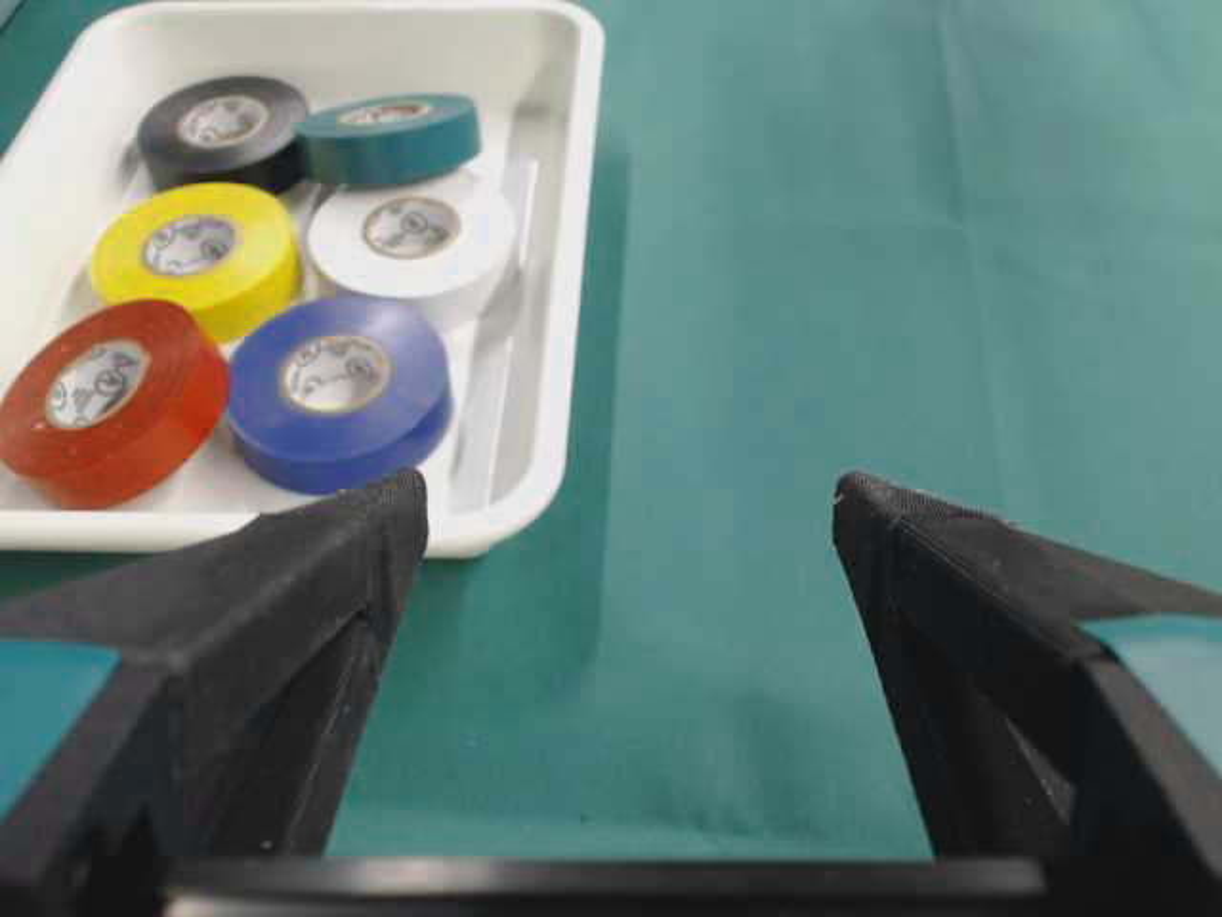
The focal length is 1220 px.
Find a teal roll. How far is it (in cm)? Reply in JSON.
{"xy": [396, 138], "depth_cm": 45.6}
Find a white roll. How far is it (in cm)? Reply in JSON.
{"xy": [430, 243], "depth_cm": 46.3}
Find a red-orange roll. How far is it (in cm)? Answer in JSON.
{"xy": [117, 402], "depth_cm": 40.1}
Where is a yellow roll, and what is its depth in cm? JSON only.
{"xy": [210, 249], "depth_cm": 45.8}
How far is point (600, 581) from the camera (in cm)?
37.6
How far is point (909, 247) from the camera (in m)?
0.48
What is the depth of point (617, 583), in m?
0.38
